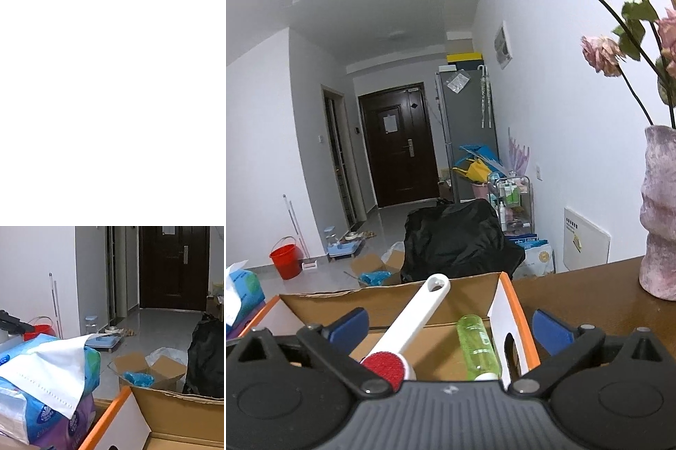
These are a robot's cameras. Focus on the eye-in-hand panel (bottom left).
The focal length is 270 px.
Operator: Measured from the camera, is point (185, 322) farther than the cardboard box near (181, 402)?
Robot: Yes
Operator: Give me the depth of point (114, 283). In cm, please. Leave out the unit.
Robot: 372.6
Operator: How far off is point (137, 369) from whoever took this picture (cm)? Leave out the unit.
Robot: 179.6
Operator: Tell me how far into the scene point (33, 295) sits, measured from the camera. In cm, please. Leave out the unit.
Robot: 277.2
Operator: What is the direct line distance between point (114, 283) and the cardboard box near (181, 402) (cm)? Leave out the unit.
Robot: 353.2
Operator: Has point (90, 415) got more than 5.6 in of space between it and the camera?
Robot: Yes
